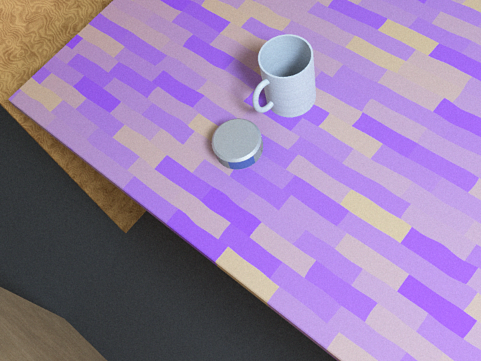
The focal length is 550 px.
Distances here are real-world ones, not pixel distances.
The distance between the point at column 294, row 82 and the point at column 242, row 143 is 13.1 centimetres.
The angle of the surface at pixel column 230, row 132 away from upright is 90°.
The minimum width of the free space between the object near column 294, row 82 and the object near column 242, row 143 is 1.9 centimetres.
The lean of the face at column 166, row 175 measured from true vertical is 90°.
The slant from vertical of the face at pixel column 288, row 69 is 0°.
